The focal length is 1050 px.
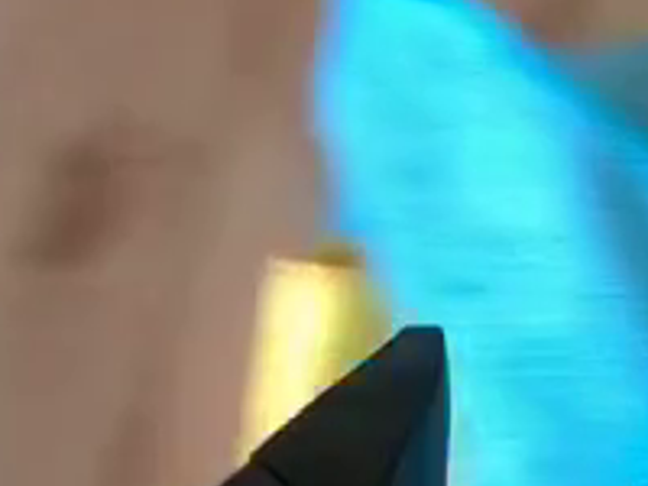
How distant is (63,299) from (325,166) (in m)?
0.074

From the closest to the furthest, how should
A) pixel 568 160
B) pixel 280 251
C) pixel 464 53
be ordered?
pixel 568 160 < pixel 464 53 < pixel 280 251

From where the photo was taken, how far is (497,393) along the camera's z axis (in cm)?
20.4

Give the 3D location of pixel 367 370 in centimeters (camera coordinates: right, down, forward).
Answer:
(0.4, 1.1, 9.3)

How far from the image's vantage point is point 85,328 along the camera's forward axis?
272mm

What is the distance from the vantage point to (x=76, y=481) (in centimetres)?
26.4

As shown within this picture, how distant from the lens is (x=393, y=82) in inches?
9.07

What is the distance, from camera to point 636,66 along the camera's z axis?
0.720 feet

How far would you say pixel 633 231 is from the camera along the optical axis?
19.2 centimetres

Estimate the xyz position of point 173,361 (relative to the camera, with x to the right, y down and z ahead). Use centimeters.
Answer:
(-3.6, 2.9, 27.1)

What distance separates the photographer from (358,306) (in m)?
0.236

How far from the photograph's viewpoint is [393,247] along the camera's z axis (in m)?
0.234

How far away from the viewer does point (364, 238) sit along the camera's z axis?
242mm

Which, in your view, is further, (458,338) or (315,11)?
(315,11)

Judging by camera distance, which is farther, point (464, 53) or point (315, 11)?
point (315, 11)

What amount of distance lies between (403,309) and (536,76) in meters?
0.059

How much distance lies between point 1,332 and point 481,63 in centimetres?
13.7

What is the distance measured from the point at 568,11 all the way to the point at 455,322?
0.125 meters

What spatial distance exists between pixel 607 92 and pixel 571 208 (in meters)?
0.028

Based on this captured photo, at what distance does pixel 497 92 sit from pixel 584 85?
0.71 inches

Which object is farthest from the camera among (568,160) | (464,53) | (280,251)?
(280,251)

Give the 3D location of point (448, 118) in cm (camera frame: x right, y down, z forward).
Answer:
(2.7, -2.6, 22.1)
